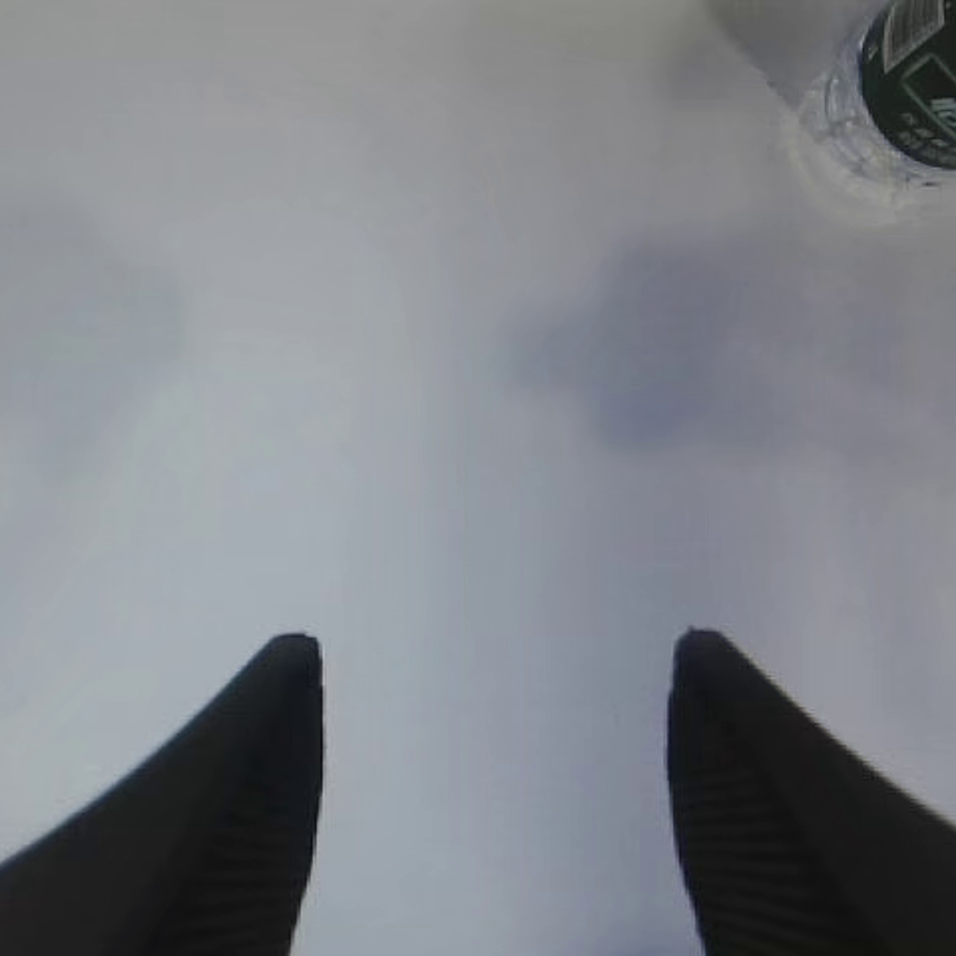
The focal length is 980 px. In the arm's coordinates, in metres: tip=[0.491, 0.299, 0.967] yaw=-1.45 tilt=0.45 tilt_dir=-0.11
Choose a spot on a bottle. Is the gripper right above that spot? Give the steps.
Bottle: pixel (939, 88)
Where the gripper would land: (423, 589)
Offset right in the picture ≈ 0.136 m
Offset up in the picture ≈ 0.141 m
Picture right, in the arm's axes = (cos(yaw), sin(yaw)) = (cos(-1.45), sin(-1.45)) = (0.121, -0.993)
Picture up, in the arm's axes = (-sin(yaw), cos(yaw)) = (0.993, 0.121)
Move = offset right × picture right + offset up × picture up = 0.136 × (0.121, -0.993) + 0.141 × (0.993, 0.121) = (0.156, -0.118) m
Target = tip + move = (0.491, 0.299) + (0.156, -0.118) = (0.647, 0.181) m
Length of the move = √(0.156² + (-0.118)²) = 0.196 m
Lined up (within 0.02 m)? 0.196 ≥ 0.02, so no
